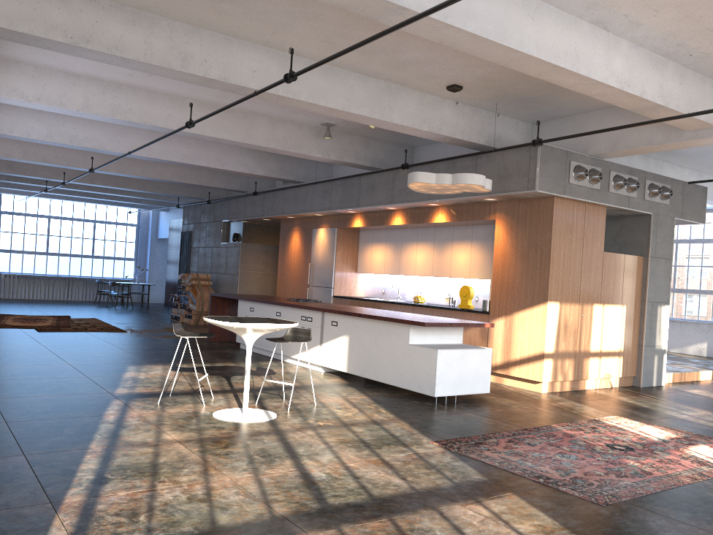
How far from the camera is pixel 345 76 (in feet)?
26.3

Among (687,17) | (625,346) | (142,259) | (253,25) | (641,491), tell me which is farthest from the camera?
(142,259)

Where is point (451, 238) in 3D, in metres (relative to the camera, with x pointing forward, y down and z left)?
(11.27, -0.50, -1.67)

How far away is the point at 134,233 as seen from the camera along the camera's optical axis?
25296 millimetres

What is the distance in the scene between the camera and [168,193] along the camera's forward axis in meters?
18.4

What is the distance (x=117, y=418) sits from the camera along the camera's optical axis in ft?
19.7

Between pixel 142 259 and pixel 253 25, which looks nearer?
pixel 253 25

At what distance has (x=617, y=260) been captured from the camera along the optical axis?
31.6 ft

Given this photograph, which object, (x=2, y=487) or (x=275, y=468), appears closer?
(x=2, y=487)

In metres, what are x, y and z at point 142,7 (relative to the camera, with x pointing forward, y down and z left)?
(6.57, -2.57, 2.13)

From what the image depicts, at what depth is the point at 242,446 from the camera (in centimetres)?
525

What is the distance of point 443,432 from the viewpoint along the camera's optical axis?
6.13 metres

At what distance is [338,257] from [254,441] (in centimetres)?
814

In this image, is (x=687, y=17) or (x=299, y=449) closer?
(x=299, y=449)

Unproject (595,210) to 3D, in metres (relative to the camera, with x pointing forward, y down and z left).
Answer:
(9.29, -0.83, -3.47)

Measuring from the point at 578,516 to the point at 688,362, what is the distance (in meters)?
10.1

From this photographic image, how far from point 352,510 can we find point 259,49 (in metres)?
5.34

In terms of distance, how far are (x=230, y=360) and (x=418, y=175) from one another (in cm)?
444

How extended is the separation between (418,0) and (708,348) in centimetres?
1445

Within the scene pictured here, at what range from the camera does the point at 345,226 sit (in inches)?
517

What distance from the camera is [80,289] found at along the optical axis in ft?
78.6

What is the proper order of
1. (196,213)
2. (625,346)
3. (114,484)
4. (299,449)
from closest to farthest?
(114,484), (299,449), (625,346), (196,213)

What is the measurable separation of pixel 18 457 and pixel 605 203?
25.9ft
